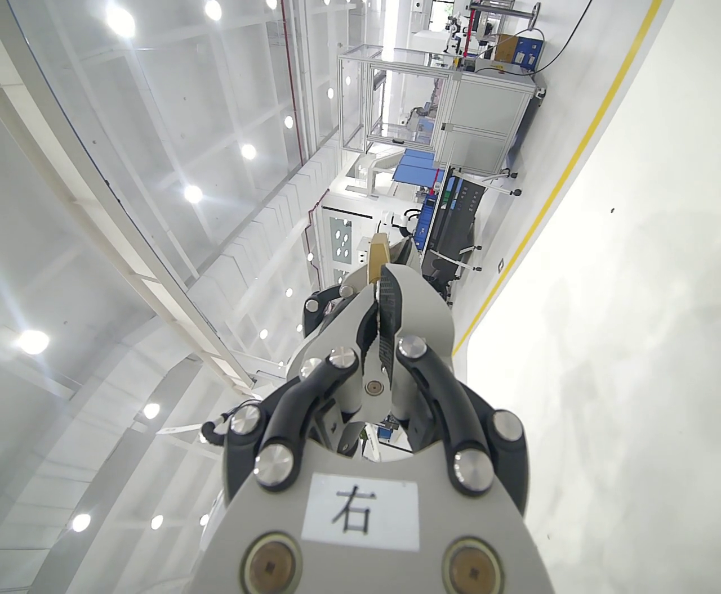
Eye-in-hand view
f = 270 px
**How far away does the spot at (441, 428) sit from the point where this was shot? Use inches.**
2.7 inches

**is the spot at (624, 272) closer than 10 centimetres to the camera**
No

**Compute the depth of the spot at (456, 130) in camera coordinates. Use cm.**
257.5 centimetres

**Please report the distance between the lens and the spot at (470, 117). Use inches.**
96.8 inches

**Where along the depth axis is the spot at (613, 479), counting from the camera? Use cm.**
17.8 centimetres

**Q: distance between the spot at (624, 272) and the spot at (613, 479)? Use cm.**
16.1 centimetres

